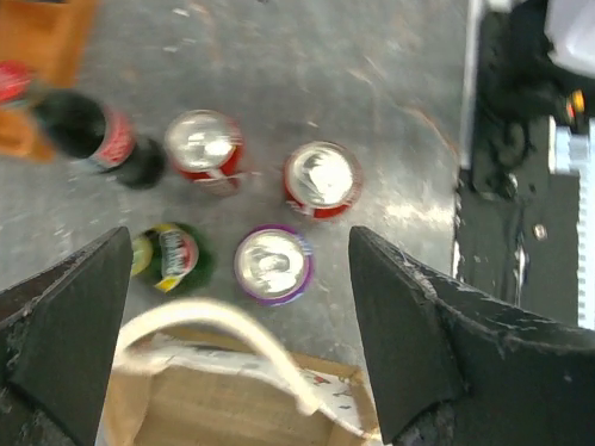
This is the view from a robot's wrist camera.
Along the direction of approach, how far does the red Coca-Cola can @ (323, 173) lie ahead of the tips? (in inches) 6.1 in.
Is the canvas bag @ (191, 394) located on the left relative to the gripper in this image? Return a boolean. True
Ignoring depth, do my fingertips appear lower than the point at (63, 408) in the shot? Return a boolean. False.
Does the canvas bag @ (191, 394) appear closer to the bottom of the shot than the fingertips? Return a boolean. True.
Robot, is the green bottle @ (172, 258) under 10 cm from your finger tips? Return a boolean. False
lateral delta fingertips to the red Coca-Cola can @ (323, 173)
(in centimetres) Right: 6.6 cm.
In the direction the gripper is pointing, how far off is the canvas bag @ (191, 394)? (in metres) 0.045 m.
